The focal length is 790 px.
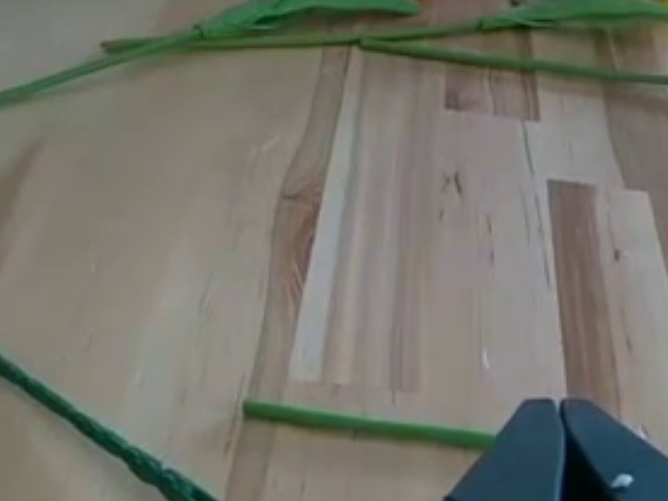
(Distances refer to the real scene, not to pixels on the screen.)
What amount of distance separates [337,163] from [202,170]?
5.1cm

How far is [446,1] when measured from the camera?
420 millimetres

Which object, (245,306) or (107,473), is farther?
(245,306)

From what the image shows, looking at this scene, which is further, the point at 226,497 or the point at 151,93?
the point at 151,93

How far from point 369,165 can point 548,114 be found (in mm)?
94

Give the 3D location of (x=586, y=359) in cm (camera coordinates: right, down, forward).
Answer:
(8.4, 3.6, 25.1)

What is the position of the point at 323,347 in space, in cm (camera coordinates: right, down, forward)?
(-0.2, 3.1, 25.2)

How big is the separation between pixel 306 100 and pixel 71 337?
146 mm

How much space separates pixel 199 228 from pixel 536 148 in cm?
14.4

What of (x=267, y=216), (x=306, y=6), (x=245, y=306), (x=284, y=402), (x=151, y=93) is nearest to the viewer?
(x=284, y=402)

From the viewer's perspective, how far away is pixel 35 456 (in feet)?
0.735

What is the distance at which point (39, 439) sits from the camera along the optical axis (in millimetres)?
228

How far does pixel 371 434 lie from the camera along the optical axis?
230 millimetres

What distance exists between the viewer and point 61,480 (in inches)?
8.61

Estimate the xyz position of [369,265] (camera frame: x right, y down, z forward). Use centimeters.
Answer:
(1.3, 0.5, 27.9)

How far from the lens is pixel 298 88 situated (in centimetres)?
35.4

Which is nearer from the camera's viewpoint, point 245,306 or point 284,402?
point 284,402

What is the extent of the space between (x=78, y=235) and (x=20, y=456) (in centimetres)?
8.4

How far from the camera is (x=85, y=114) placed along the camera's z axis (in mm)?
332

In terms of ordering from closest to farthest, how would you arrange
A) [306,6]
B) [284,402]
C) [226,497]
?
[226,497]
[284,402]
[306,6]

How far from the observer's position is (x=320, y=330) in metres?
0.257

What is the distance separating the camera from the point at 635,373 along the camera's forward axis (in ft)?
0.812

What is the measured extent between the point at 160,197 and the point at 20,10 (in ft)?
0.455
